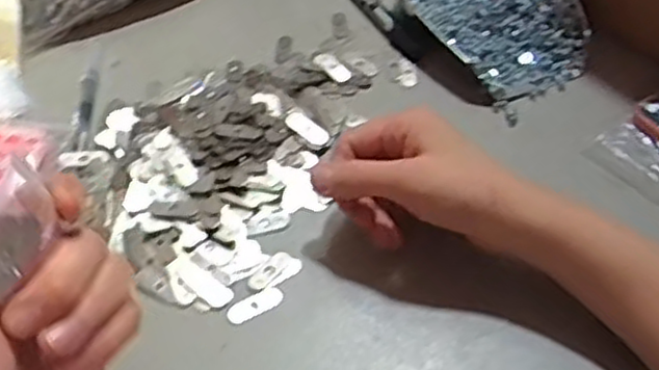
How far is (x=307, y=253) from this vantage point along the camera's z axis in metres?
0.49

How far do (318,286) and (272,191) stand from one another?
0.08m

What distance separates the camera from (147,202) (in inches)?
19.77

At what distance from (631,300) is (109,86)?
40.4cm

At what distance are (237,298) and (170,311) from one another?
0.135ft

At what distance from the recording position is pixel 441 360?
1.431 feet

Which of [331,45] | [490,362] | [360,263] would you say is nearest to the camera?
[490,362]

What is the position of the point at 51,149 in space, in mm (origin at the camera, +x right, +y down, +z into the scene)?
(-195, -25, 541)

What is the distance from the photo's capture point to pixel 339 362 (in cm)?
43.8

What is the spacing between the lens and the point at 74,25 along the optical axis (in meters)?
0.63

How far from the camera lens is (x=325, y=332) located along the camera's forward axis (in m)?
0.45

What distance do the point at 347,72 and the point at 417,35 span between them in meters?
0.06

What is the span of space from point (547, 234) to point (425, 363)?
101mm

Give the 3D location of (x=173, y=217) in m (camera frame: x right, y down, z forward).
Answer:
(-0.101, 0.022, 0.496)

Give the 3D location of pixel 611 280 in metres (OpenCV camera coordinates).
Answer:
(0.155, 0.052, 0.415)

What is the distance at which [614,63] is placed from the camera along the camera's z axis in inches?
23.40

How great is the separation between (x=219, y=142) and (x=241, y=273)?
9.9 centimetres

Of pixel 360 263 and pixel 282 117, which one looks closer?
pixel 360 263

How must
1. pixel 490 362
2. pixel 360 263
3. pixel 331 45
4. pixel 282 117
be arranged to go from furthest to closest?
pixel 331 45 > pixel 282 117 > pixel 360 263 > pixel 490 362

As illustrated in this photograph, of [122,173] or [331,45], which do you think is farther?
[331,45]

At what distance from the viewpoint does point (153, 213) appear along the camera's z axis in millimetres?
498

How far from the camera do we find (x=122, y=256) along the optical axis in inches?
19.13

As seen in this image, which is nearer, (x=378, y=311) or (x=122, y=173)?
(x=378, y=311)
